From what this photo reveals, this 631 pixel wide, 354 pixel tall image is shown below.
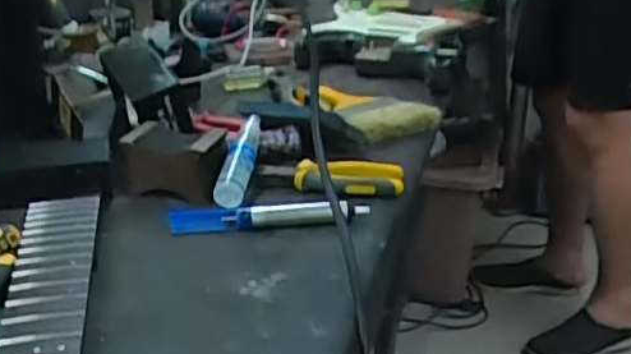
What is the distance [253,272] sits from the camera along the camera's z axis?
22.87 inches

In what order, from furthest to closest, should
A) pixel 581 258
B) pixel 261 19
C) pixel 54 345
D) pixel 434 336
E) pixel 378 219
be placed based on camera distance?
pixel 581 258 > pixel 434 336 > pixel 261 19 > pixel 378 219 > pixel 54 345

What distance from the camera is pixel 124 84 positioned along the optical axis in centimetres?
81.4

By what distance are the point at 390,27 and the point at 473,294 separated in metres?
0.924

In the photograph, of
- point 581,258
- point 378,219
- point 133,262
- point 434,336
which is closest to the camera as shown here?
point 133,262

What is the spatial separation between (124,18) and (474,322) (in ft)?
3.696

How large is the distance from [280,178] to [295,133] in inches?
2.70

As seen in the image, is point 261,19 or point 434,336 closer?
point 261,19

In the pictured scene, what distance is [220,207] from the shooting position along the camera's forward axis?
67.8 centimetres

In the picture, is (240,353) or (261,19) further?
(261,19)

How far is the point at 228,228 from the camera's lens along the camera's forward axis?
25.62 inches

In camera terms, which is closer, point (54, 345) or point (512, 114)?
point (54, 345)

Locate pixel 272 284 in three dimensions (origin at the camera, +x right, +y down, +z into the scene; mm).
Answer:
(-34, 84, 566)

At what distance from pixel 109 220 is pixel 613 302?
145.3 centimetres

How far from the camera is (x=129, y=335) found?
49.7cm

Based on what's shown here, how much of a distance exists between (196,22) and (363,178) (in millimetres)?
734

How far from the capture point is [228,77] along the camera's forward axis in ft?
3.533

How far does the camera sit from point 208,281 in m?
0.565

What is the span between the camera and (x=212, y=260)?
0.595 meters

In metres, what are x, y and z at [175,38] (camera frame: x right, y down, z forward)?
(-0.241, -0.238, 1.243)

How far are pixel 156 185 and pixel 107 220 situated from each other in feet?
0.206

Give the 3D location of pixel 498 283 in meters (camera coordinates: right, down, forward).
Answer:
(0.486, 0.283, 1.975)

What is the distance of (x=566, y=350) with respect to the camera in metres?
1.718
